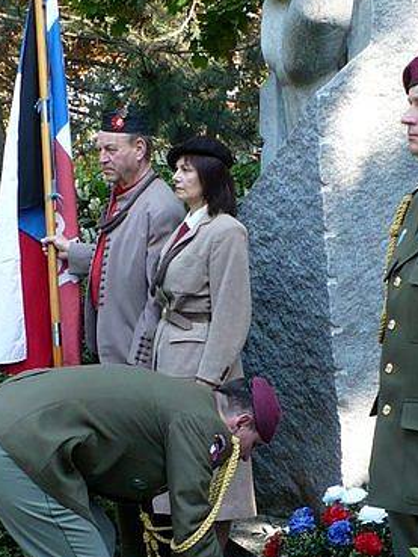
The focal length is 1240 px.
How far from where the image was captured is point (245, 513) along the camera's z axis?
192 inches

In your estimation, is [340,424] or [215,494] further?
[340,424]

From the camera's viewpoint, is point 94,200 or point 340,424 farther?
point 94,200

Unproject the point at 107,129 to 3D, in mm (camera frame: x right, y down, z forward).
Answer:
(-433, -639, 5301)

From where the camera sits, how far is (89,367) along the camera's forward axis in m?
3.78

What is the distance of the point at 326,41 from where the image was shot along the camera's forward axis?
5393mm

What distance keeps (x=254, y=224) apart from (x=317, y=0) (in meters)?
1.04

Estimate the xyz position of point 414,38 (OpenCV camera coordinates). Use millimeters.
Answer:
(882, -1032, 5376)

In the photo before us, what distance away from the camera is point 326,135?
526cm

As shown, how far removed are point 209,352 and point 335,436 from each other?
0.78 meters

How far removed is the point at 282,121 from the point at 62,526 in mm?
2707

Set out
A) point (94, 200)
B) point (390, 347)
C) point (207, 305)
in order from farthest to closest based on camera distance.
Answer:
point (94, 200) → point (207, 305) → point (390, 347)

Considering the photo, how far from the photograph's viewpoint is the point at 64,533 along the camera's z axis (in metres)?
3.70

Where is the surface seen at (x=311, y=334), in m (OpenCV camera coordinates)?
(0.44, 0.24, 5.36)

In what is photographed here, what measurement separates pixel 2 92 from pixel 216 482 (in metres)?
13.2

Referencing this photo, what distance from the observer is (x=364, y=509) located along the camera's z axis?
433 cm

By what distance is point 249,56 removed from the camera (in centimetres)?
1493

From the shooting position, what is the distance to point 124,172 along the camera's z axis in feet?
17.5

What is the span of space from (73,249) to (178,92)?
8237mm

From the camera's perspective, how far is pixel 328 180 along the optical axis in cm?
524

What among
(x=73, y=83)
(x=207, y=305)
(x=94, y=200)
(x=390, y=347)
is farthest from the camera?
(x=73, y=83)

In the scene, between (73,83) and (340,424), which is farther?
(73,83)

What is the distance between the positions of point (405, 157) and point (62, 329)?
65.2 inches
